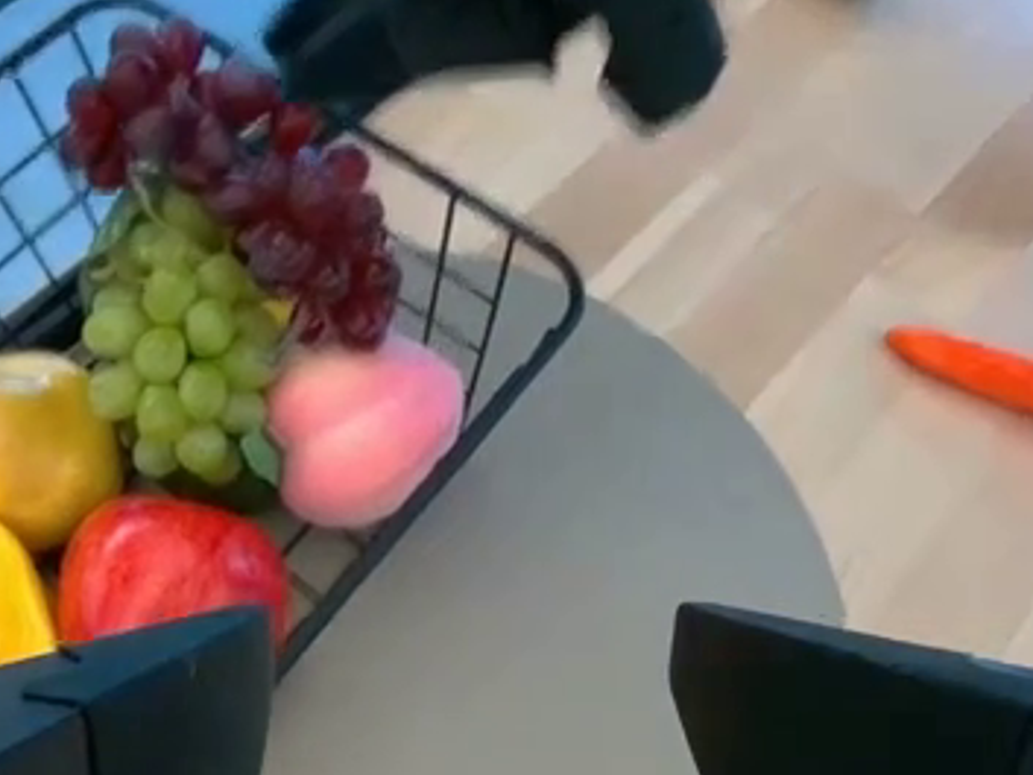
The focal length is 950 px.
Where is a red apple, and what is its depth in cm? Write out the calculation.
Location: (171, 560)
Edge pixels: (62, 570), (285, 570)
Apparent span = 285 - 62 = 223 px
Real span ≈ 7.5 cm
Distance from the camera = focal length * real span / apparent span = 950 * 7.5 / 223 = 32.0 cm
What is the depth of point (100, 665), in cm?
7.5
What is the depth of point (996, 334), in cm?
43.9
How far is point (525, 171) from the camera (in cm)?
47.7
